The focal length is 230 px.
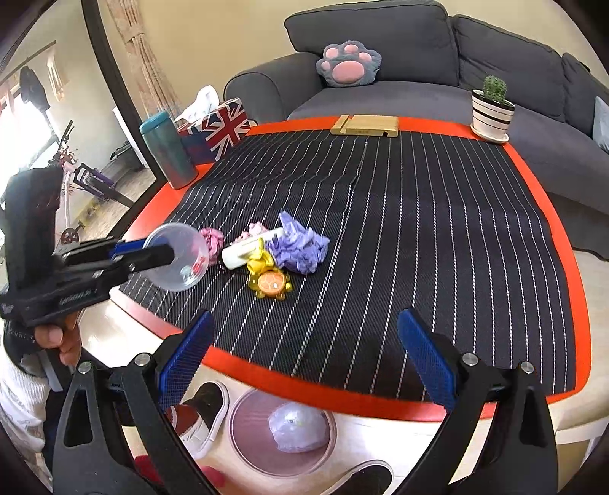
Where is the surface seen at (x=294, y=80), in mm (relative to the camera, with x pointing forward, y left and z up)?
(698, 35, 602)

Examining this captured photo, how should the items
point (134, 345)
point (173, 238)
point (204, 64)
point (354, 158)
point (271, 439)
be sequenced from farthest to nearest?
point (204, 64)
point (134, 345)
point (271, 439)
point (354, 158)
point (173, 238)

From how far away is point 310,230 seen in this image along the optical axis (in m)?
0.21

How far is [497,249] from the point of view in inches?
7.38

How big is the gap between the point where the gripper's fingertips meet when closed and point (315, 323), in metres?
0.07

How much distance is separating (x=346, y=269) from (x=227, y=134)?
1.402 feet

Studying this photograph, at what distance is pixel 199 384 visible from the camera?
60.8 cm

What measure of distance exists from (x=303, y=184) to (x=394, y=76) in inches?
37.35

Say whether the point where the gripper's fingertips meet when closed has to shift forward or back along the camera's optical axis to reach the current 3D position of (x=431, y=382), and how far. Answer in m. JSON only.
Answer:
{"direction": "back", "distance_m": 0.060}

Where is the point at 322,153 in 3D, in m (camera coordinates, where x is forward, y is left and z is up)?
(0.375, -0.030, 0.158)

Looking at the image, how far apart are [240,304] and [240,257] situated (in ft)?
0.16

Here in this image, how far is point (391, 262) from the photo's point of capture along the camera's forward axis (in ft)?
0.70

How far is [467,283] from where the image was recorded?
0.18 m

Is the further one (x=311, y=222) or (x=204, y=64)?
(x=204, y=64)

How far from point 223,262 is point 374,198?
0.622 feet

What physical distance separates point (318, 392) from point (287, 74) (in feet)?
2.88

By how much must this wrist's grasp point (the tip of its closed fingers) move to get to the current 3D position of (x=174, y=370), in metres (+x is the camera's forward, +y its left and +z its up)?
(-0.062, 0.048, -0.008)

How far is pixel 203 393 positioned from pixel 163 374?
648mm

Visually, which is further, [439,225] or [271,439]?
[271,439]

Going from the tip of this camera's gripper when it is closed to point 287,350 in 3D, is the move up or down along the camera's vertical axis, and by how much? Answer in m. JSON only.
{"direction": "down", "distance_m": 0.049}

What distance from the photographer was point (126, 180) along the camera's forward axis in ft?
6.66

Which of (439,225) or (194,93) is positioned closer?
(439,225)

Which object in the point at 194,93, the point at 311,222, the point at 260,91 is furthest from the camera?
the point at 194,93

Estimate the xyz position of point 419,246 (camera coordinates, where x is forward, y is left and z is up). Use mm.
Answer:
(216, -116, 0)

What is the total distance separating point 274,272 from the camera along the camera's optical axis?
0.22m

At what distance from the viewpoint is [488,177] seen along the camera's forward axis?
25.8cm

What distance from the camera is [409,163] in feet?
1.01
